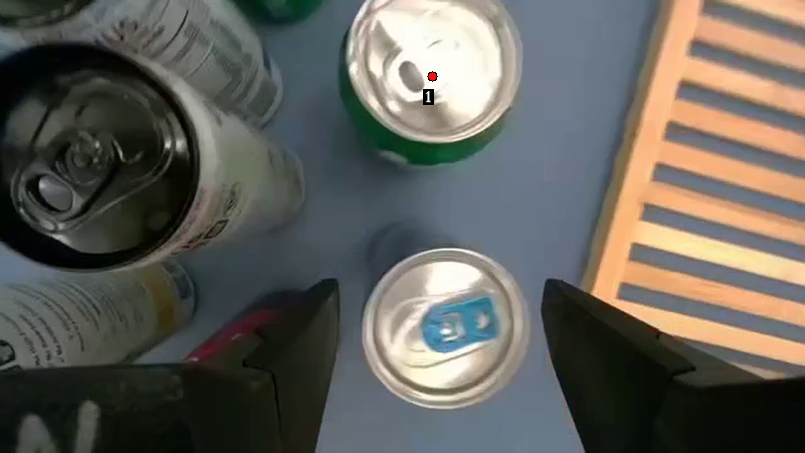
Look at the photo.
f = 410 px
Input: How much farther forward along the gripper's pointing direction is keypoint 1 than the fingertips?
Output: The fingertips would draw level with keypoint 1 after a forward move of 0.037 m.
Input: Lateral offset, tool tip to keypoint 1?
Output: With respect to the gripper tips, the lateral displacement of keypoint 1 is 0.004 m left.
